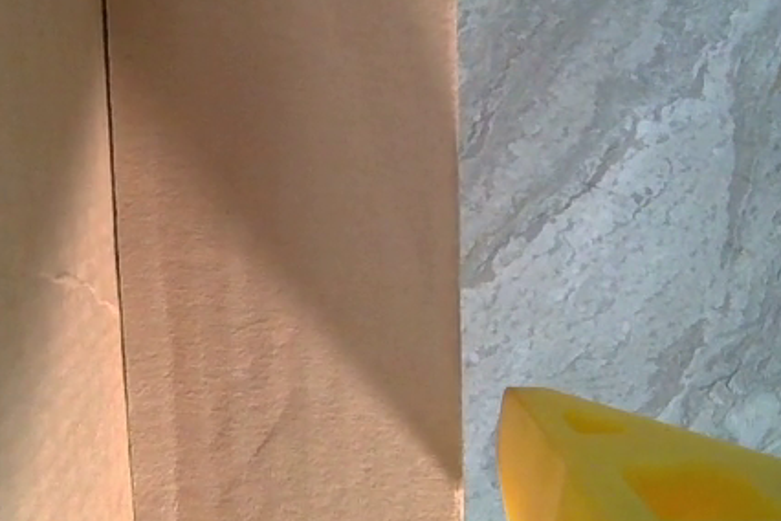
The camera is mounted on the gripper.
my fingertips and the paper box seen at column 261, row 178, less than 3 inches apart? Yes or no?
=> Yes
